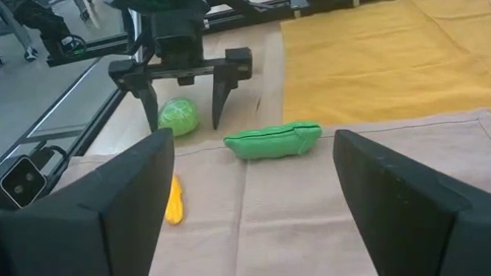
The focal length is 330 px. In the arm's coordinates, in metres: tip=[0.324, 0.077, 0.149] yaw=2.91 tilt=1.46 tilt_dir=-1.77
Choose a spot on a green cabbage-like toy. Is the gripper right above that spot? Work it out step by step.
Green cabbage-like toy: pixel (179, 113)
Where the gripper would land: below the image
Gap right in the image ~ -0.103 m
Gap up in the image ~ 0.251 m
Image right, in the arm's axes = (cos(yaw), sin(yaw)) = (cos(2.91), sin(2.91)) = (-0.973, 0.230)
Image up, in the arm's axes = (-sin(yaw), cos(yaw)) = (-0.230, -0.973)
Move = gap right * image right + gap up * image up = -0.103 * (-0.973, 0.230) + 0.251 * (-0.230, -0.973) = (0.042, -0.268) m
New position = tip + move = (0.324, 0.077) + (0.042, -0.268) = (0.366, -0.191) m
Length of the move = sqrt(0.042**2 + (-0.268)**2) = 0.271 m
Lined up (within 0.02 m)? 0.271 >= 0.02, so no
